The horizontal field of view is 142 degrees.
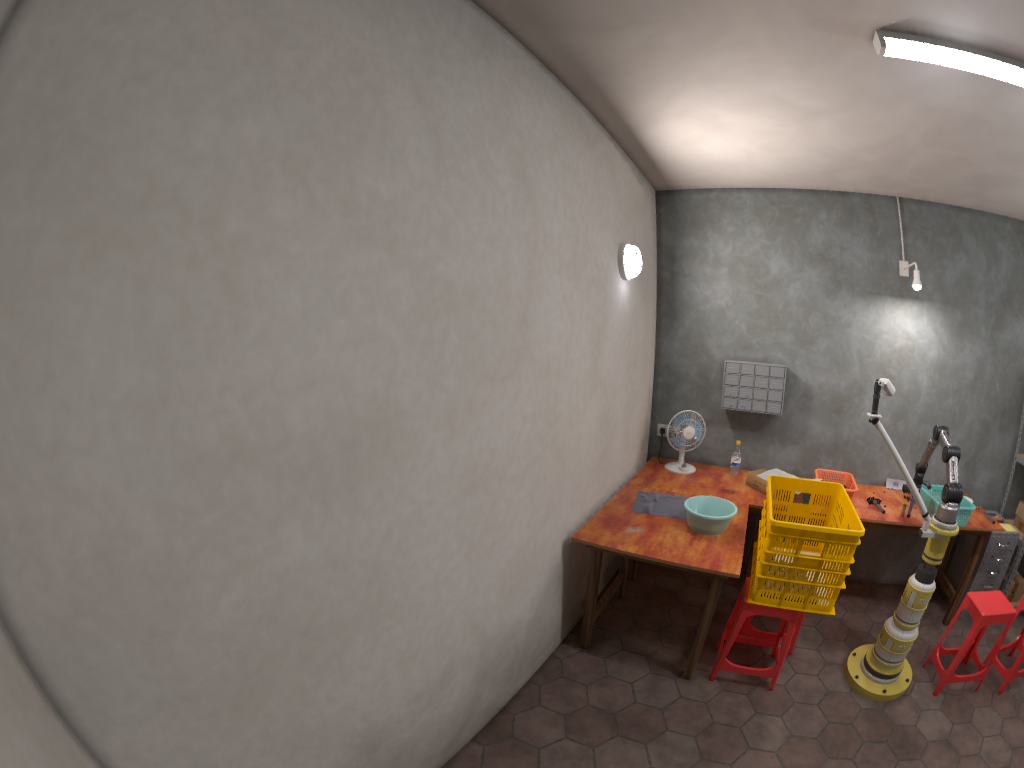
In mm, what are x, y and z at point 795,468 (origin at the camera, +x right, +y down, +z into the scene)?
(1855, 553, 2225)

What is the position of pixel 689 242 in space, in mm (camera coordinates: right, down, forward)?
(1189, -948, 2485)

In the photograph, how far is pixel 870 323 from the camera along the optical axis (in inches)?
73.53

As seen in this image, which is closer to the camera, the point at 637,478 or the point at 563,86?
the point at 563,86

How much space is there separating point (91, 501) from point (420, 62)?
1095 millimetres

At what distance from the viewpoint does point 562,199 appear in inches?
55.55

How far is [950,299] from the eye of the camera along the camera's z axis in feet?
4.916

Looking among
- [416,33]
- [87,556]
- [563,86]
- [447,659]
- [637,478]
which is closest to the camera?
[87,556]

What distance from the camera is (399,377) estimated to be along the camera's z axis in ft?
2.832

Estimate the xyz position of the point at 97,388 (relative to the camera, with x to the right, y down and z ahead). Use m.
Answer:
(-0.568, 0.006, 0.362)

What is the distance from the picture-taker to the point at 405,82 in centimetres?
74.7

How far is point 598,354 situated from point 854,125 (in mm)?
1674

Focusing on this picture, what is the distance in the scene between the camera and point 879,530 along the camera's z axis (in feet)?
6.139

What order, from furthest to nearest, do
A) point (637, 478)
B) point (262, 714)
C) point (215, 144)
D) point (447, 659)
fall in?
point (637, 478), point (447, 659), point (262, 714), point (215, 144)

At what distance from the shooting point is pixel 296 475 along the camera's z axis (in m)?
0.664

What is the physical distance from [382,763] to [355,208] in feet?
4.886

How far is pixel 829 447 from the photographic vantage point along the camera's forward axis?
82.14 inches

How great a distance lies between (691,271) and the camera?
8.219 feet

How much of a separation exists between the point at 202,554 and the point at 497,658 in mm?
1208

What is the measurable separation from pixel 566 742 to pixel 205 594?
58.47 inches

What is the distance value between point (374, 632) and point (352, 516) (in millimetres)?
327

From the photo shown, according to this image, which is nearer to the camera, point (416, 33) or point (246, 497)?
point (246, 497)

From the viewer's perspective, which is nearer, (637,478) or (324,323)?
(324,323)
